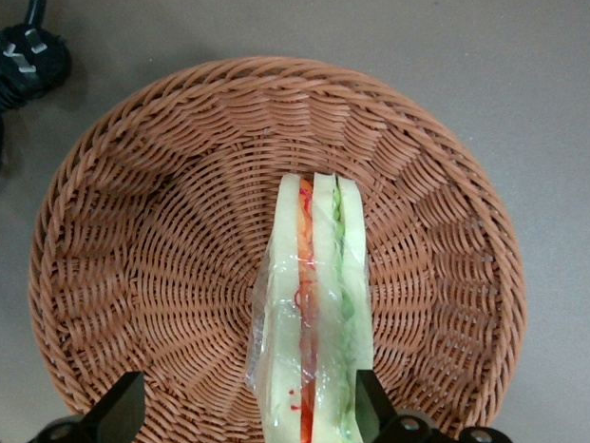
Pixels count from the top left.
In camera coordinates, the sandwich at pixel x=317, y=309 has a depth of 172 millimetres.
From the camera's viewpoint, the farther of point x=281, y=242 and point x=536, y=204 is point x=536, y=204.
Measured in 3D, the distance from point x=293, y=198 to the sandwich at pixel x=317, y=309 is 67 millimetres.
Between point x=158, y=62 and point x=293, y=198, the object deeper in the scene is point x=158, y=62.
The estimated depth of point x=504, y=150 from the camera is 236 millimetres.
